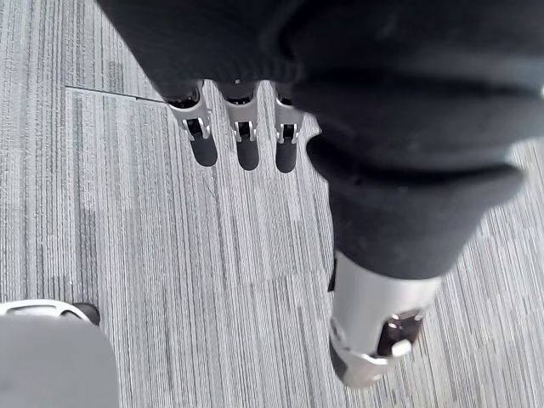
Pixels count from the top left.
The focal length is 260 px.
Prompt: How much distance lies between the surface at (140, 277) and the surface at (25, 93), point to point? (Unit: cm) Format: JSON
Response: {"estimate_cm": 40.1}

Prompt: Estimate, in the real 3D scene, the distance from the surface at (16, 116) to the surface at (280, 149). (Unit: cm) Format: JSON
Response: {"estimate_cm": 58.2}

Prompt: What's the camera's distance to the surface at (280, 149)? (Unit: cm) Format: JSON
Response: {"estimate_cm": 15.6}

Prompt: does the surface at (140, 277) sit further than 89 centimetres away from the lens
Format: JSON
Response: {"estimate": false}

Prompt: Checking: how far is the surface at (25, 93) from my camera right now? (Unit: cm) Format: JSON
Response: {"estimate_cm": 47.4}

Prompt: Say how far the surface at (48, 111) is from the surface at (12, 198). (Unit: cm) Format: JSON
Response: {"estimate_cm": 17.3}

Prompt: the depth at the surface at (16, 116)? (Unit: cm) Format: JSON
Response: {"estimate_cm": 46.3}

